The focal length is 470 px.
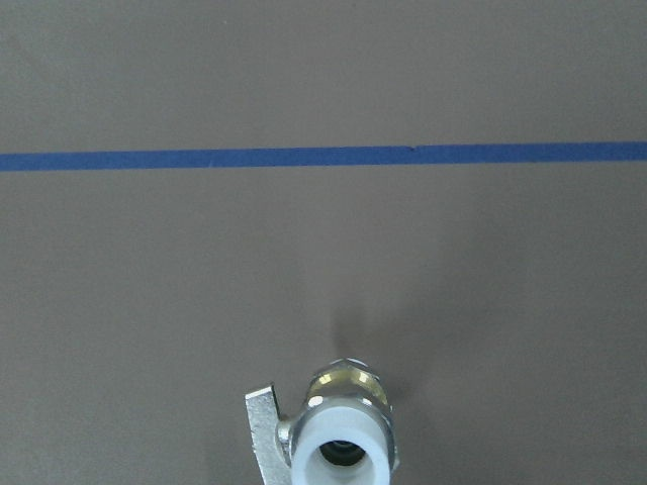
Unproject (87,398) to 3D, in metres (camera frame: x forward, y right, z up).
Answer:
(0.269, -0.136, -0.089)

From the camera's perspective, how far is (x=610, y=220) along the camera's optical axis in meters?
0.25

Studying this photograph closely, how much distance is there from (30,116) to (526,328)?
30.6cm

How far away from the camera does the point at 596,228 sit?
0.831 feet

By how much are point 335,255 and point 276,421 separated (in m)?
0.09

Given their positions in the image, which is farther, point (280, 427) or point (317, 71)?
point (317, 71)

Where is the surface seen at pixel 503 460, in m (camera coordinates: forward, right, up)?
(0.253, 0.097, -0.116)

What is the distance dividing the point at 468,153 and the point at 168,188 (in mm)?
169

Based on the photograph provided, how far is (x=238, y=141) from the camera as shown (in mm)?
265

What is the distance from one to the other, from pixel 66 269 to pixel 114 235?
35 millimetres

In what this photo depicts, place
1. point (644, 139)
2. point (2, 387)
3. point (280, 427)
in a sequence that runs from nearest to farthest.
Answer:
1. point (280, 427)
2. point (644, 139)
3. point (2, 387)

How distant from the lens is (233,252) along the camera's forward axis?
0.26 m

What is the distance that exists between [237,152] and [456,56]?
5.24 inches

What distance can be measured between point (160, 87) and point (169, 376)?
6.49 inches

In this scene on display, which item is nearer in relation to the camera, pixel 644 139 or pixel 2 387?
pixel 644 139

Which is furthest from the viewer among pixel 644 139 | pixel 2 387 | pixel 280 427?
pixel 2 387

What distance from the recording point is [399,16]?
0.860 ft

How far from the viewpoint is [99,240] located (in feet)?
0.88

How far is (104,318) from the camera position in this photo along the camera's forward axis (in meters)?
0.27

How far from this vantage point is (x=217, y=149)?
26.6 centimetres

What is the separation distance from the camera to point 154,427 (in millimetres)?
266

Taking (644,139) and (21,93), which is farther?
(21,93)

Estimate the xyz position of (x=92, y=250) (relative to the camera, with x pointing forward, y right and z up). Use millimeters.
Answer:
(269, -133, -3)
